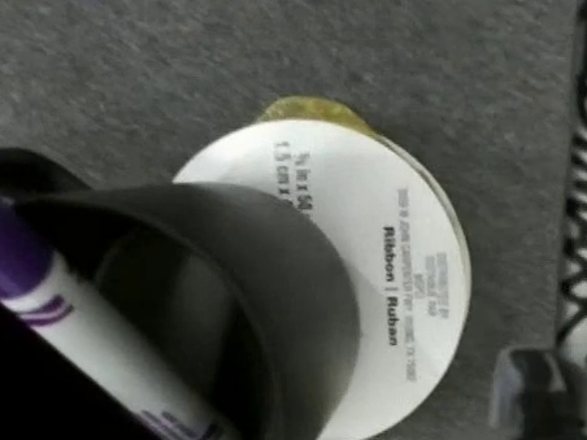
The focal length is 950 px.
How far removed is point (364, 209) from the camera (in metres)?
0.281

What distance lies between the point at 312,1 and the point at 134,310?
112 millimetres

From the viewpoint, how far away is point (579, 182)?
149 millimetres

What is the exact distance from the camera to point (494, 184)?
0.295 meters

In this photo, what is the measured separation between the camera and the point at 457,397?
30.0cm

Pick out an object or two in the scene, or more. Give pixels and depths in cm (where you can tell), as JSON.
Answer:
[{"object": "white ribbon spool", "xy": [418, 299], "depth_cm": 27.9}, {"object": "black cup", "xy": [309, 277]}]

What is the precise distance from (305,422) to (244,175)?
0.107 metres

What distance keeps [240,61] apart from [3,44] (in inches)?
3.08

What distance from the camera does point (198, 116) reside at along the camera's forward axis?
317 mm

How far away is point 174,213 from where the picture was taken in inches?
7.80

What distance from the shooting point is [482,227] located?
0.296m

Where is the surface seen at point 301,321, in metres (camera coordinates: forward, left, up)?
(0.210, -0.002, -0.022)

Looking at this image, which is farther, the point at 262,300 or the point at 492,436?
the point at 492,436

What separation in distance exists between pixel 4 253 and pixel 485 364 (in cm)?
16.5

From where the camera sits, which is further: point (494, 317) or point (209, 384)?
point (494, 317)

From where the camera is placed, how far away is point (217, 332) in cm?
26.6

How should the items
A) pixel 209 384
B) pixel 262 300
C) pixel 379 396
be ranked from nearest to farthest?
pixel 262 300
pixel 209 384
pixel 379 396

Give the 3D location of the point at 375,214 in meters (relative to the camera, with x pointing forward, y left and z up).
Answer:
(0.281, -0.024, 0.001)
